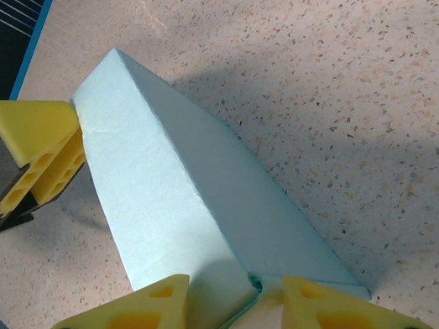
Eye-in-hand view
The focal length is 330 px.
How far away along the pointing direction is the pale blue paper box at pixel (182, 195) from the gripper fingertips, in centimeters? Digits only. 2.5
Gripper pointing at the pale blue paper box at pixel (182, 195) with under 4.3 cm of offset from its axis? yes
